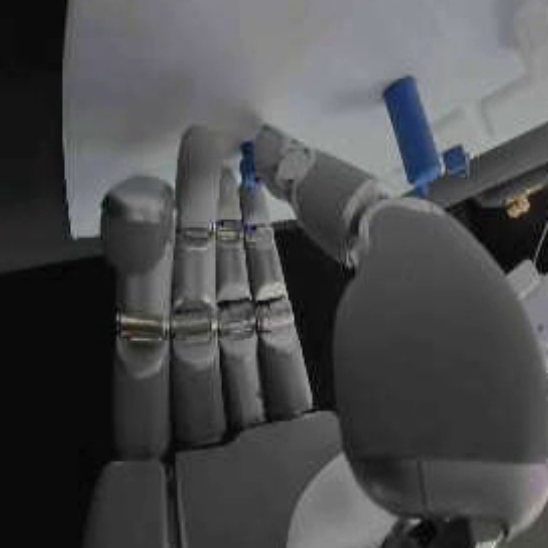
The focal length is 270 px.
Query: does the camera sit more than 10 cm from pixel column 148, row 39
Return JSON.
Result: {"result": false}
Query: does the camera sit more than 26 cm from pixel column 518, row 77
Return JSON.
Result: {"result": false}
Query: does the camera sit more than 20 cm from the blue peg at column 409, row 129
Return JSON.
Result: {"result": false}
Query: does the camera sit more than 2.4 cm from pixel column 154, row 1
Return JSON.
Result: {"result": true}
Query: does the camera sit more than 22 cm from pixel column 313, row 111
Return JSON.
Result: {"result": false}
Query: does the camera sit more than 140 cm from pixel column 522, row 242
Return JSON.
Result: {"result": true}
